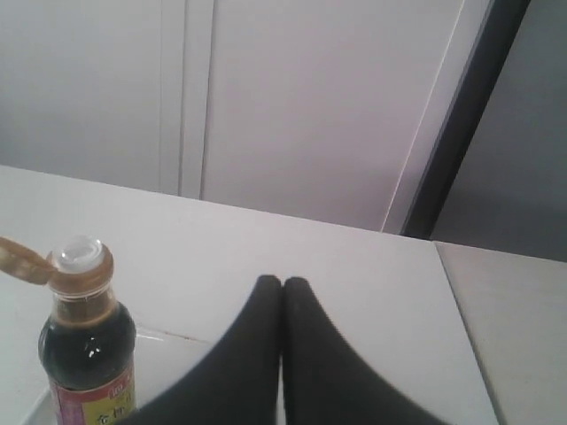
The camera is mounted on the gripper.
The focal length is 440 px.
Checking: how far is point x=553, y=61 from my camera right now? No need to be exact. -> 90 cm
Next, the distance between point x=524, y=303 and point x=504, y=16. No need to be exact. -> 56 cm
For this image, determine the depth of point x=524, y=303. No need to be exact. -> 67 cm
